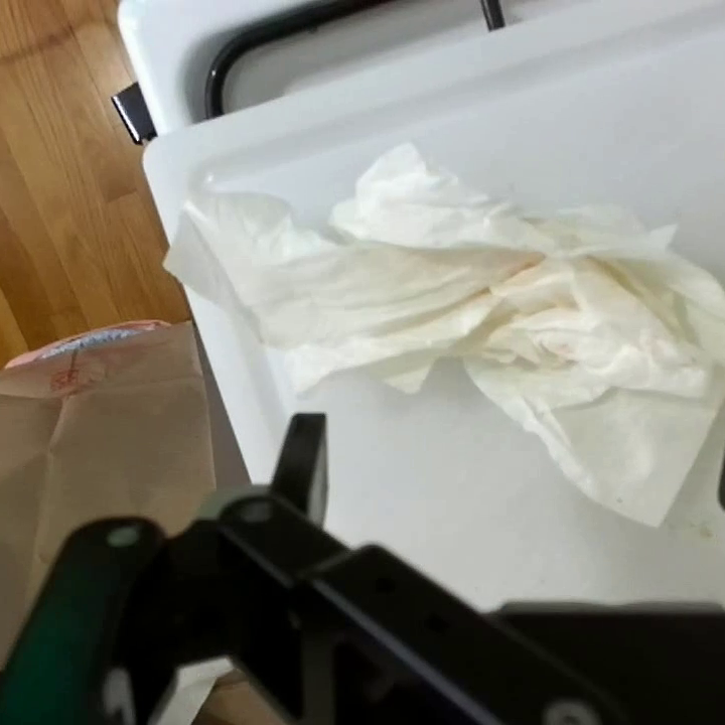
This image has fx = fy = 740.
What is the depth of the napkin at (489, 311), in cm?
24.3
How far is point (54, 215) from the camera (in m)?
1.27
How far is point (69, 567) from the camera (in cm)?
10.1
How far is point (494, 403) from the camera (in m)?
0.27
